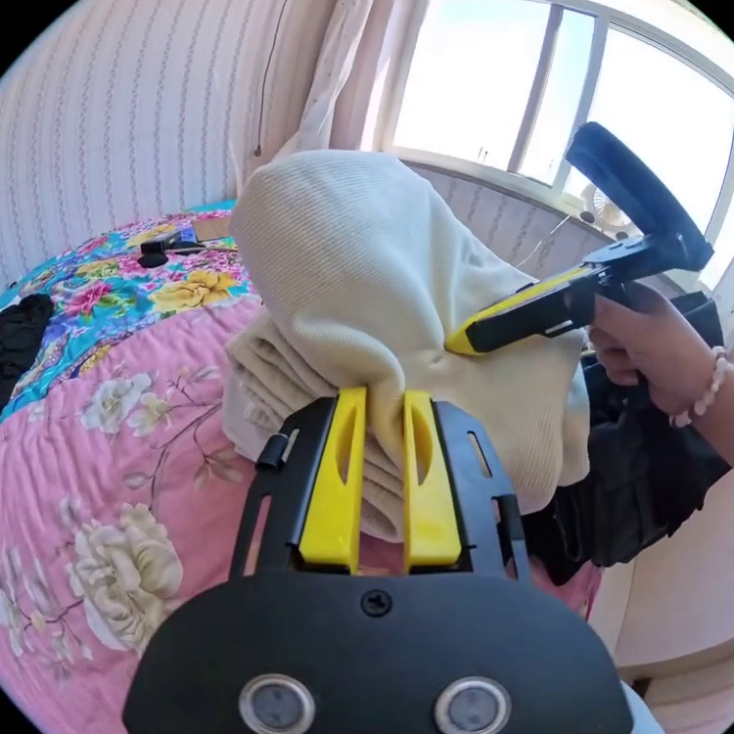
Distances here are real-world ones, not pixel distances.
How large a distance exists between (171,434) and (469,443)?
35.1 cm

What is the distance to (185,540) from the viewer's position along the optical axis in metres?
0.211

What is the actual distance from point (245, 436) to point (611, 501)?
33.9 cm

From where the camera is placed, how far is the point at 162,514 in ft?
0.735

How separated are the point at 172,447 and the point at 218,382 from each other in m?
0.115

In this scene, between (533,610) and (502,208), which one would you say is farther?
(502,208)

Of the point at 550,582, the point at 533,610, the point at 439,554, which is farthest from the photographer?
the point at 550,582

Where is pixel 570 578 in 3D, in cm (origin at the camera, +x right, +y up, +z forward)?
(24.8, -25.8, 21.6)

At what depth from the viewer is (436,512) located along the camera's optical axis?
0.067 metres

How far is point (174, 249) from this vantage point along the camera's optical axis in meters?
0.721

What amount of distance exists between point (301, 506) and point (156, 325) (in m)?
0.552

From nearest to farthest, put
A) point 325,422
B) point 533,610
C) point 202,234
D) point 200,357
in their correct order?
1. point 533,610
2. point 325,422
3. point 200,357
4. point 202,234

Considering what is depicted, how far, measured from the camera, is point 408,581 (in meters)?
0.046

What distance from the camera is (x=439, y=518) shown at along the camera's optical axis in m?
0.065

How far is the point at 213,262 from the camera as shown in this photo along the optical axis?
2.216 ft

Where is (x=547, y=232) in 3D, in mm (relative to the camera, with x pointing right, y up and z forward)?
(752, 590, 946)

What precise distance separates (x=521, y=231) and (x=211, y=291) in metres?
1.190

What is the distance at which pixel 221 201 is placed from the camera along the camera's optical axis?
1.273 metres

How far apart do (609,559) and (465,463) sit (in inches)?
10.08

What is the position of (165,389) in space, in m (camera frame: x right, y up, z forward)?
(-0.289, -0.026, 0.337)

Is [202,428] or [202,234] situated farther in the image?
[202,234]

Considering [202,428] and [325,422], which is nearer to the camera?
[325,422]

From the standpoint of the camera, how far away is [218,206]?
1.170 m
